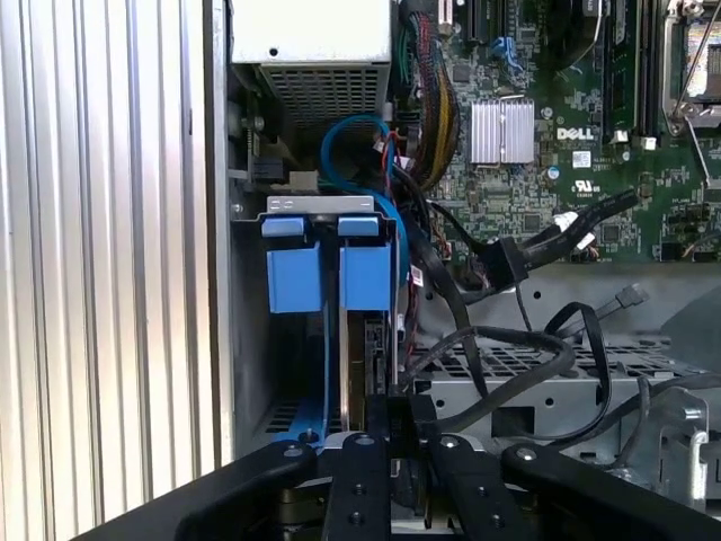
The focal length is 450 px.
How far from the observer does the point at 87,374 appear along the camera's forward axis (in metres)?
0.348

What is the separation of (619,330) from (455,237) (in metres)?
0.146

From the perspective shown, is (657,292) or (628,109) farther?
(657,292)

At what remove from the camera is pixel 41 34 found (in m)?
0.337

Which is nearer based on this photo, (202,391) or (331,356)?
(331,356)

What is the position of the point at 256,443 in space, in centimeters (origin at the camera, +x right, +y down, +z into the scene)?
(-5.2, 8.3, 21.9)

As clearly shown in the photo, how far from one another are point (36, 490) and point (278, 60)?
38.8 cm

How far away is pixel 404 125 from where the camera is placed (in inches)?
12.00

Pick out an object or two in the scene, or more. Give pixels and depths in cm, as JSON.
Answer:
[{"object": "grey cage", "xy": [321, 204], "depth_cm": 18.4}, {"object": "disk", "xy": [363, 364], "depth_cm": 19.3}]

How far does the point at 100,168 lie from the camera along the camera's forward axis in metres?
0.341

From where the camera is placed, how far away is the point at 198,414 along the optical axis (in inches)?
13.86

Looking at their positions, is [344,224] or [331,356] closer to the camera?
[344,224]

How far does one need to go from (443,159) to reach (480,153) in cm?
7.6

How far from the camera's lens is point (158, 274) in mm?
345

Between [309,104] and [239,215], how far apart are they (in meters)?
0.070

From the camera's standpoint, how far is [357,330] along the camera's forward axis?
0.630ft

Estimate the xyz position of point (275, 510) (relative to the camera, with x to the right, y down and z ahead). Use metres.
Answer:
(-0.020, 0.055, 0.103)

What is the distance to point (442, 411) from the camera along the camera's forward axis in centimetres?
24.6
